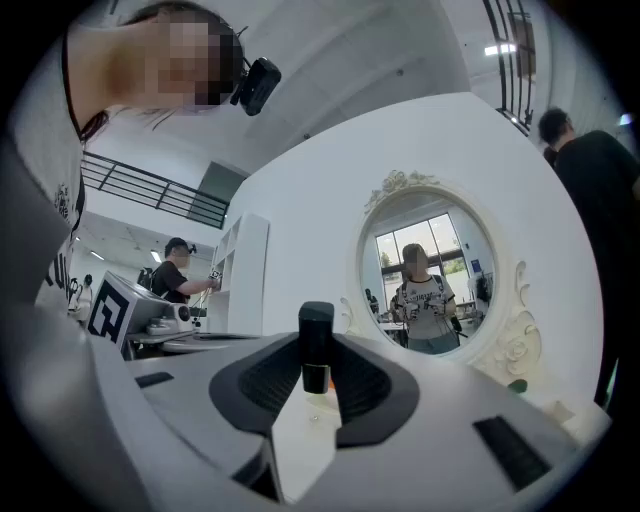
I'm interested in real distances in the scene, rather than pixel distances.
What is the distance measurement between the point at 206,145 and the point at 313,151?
4.12 m

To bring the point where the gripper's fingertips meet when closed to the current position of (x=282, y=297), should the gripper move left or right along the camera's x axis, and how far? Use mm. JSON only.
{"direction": "left", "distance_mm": 227}

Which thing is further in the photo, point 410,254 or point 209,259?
point 209,259

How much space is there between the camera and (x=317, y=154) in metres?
1.06

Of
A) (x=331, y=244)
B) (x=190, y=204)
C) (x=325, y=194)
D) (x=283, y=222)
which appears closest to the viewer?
(x=331, y=244)

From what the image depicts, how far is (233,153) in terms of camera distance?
340.8cm

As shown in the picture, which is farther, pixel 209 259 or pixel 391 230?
pixel 209 259

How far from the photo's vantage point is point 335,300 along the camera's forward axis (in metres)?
0.62

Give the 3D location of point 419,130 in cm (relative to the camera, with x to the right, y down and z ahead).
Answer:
(45.2, -57.5, 50.3)

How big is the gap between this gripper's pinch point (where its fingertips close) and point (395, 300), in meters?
0.47

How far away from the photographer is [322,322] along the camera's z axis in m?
0.10

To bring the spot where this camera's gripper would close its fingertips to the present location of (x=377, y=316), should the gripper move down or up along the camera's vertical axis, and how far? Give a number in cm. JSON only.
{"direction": "down", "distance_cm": 16.5}

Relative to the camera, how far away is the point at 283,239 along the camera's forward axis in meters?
1.04

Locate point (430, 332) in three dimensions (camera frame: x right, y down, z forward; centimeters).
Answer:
(33.8, 24.0, 37.8)

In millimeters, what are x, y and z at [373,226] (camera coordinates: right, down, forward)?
(212, -117, 589)

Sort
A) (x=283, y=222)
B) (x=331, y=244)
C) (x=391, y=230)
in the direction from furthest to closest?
(x=283, y=222), (x=331, y=244), (x=391, y=230)

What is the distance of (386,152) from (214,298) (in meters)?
1.88

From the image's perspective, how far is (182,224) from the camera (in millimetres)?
2472

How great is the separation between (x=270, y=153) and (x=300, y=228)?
4105 mm

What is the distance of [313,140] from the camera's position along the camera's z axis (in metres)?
1.21

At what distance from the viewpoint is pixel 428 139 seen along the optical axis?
468 mm

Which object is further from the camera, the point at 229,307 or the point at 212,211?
the point at 212,211

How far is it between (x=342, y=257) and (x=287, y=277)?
1.322 ft

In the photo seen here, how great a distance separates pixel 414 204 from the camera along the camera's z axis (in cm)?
49.4

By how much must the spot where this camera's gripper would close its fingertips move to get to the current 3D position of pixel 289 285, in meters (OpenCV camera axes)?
(-0.178, 0.123, 0.754)

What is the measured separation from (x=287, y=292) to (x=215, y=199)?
3.70m

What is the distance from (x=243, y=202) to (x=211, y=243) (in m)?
1.32
